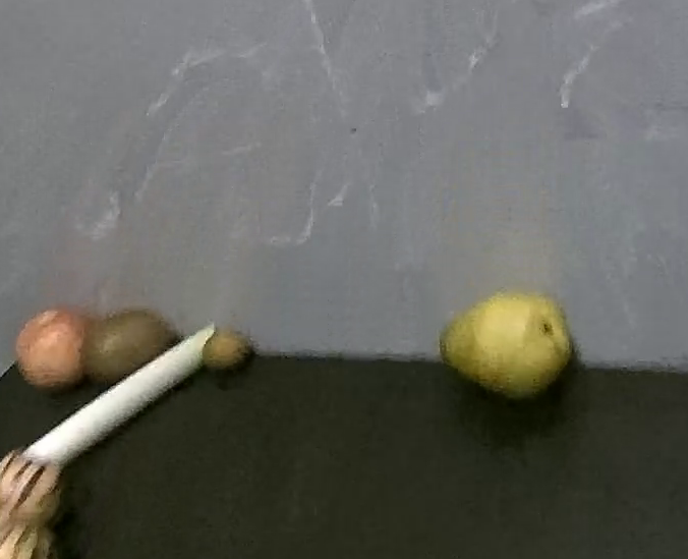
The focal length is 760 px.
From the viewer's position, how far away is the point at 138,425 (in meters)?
0.484

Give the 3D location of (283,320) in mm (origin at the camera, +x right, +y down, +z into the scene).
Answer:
(-39, 26, 497)

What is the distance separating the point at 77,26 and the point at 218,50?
10.2cm

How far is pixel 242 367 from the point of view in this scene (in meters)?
0.509

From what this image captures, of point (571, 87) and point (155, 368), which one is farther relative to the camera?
point (155, 368)

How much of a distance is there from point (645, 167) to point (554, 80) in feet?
0.196

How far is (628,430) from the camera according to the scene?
357 mm

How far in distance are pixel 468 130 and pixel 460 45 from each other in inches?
1.76

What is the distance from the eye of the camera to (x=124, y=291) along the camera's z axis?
21.59 inches

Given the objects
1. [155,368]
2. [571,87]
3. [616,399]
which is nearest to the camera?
[571,87]

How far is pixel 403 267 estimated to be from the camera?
17.04 inches

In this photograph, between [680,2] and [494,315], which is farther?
[494,315]

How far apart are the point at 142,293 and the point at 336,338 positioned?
154 millimetres

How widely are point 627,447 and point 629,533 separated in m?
0.054

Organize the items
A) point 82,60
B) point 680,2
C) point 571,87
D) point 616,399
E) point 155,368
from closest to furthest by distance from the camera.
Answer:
point 680,2
point 571,87
point 616,399
point 82,60
point 155,368

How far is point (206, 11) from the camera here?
39.4 centimetres

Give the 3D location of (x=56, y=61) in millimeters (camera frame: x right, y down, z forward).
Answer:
(-185, -145, 454)

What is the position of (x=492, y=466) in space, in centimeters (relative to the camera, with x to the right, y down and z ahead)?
(7.3, 9.2, 36.3)

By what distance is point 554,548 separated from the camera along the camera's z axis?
0.308 meters

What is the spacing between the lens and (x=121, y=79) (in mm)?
441

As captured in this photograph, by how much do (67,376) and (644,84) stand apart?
0.428m

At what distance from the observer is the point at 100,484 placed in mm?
444

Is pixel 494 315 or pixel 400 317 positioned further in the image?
pixel 400 317
